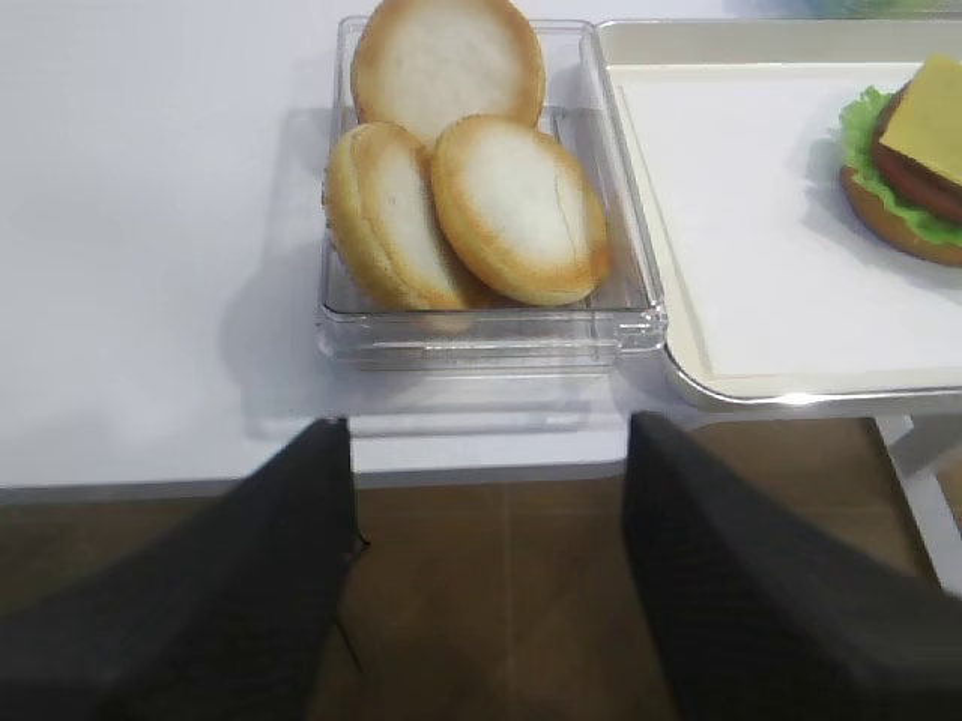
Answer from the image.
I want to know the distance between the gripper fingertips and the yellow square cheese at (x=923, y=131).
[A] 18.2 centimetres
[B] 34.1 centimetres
[B] 34.1 centimetres
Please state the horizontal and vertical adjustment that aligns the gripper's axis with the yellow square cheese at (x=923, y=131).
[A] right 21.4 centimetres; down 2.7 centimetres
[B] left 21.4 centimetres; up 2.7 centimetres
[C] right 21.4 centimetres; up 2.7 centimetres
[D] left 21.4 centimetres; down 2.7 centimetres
[C] right 21.4 centimetres; up 2.7 centimetres
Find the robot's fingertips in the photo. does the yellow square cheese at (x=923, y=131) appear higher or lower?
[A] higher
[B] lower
[A] higher
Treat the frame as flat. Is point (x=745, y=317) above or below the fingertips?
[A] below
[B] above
[B] above
